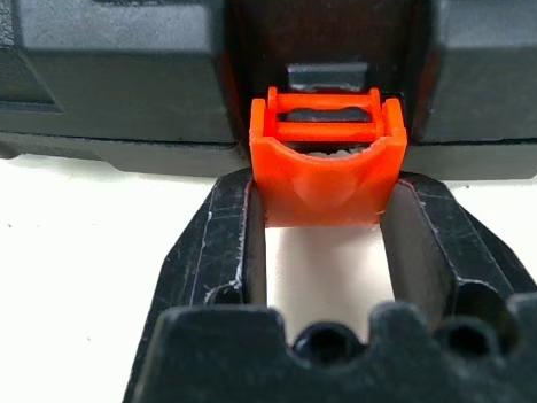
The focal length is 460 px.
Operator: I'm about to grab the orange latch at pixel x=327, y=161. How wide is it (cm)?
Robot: 3.0
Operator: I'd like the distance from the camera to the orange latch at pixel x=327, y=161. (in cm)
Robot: 8.7
